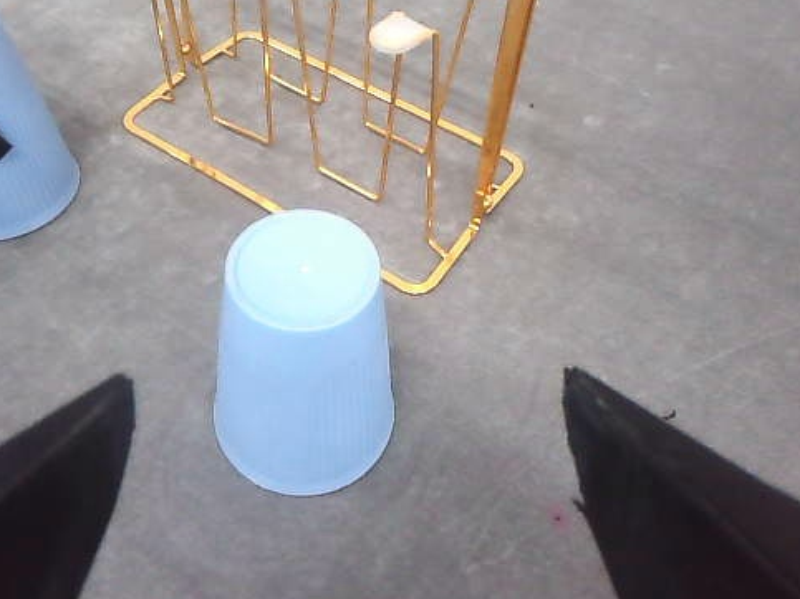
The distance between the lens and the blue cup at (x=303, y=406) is 28.1 centimeters.
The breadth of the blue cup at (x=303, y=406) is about 6.5 centimeters.
